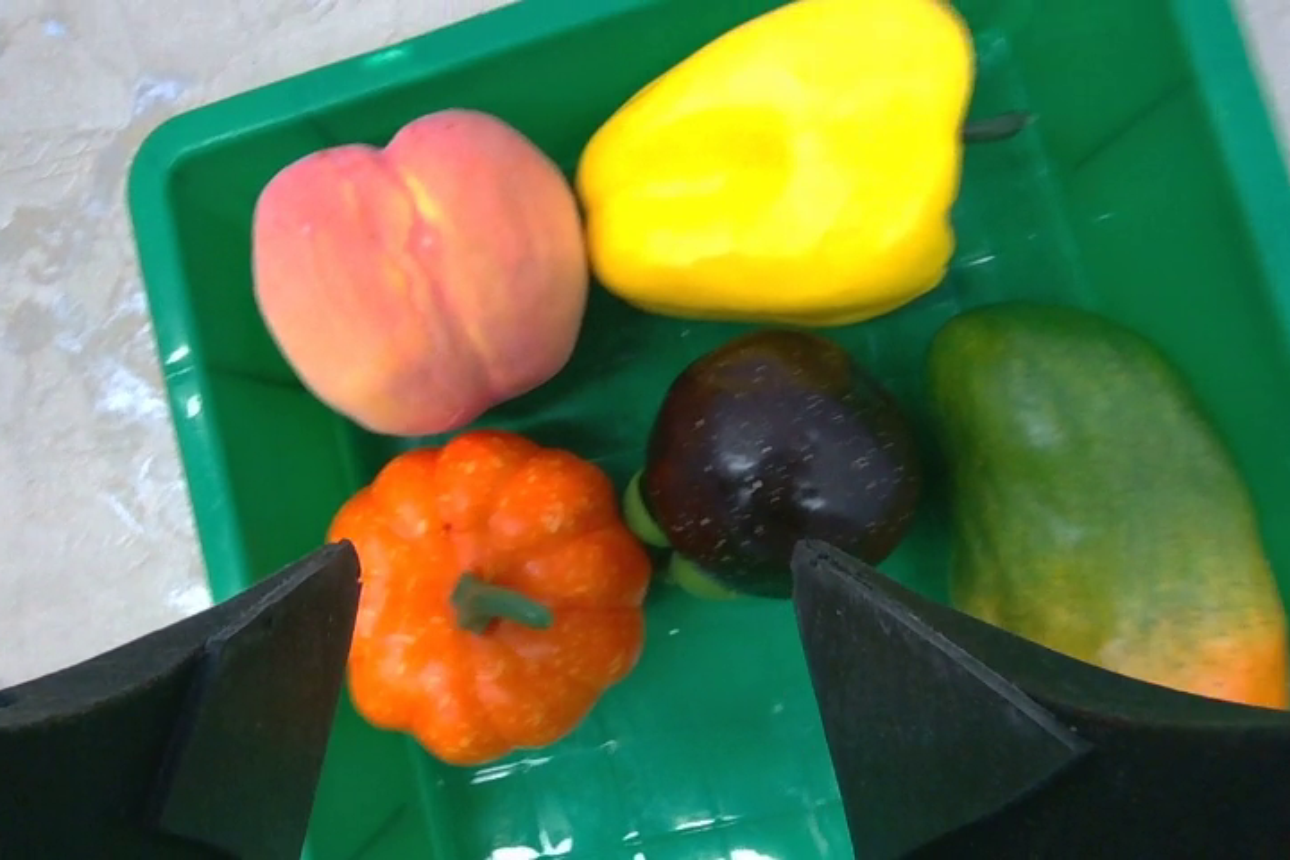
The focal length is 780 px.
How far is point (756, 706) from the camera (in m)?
0.218
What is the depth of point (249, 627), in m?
0.103
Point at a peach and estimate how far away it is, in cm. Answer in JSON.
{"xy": [421, 255], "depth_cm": 16.5}
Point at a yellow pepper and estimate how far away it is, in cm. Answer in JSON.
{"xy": [769, 174], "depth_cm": 16.7}
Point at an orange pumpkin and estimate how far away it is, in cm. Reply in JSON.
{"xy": [506, 565], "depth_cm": 17.6}
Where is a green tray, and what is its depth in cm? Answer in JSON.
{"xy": [1127, 215], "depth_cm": 18.4}
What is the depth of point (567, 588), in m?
0.174
